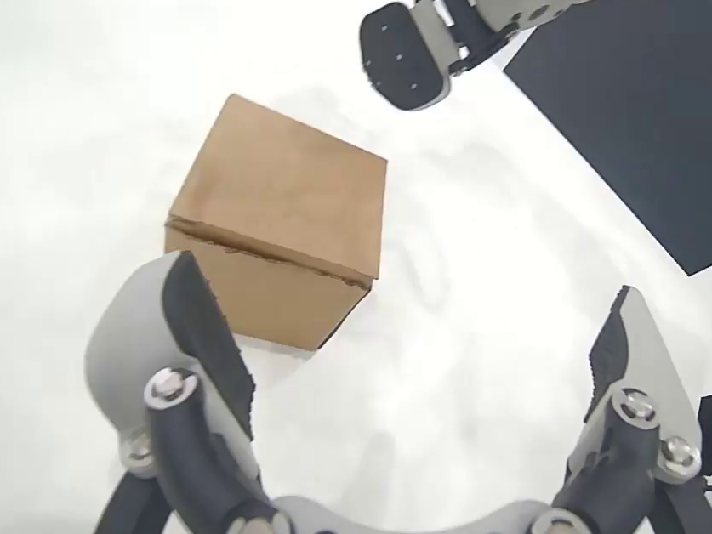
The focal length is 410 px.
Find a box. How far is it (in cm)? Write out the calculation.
Pixel: (276, 207)
Edges: (180, 189), (378, 275)
Span in the image = sqrt((378 - 180)^2 + (275 - 189)^2) = 216 px
Physical span ≈ 8.1 cm
Depth = focal length * physical span / span in the image = 410 * 8.1 / 216 = 15.4 cm
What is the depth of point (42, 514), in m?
0.143
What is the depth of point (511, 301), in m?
0.328
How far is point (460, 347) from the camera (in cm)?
28.2
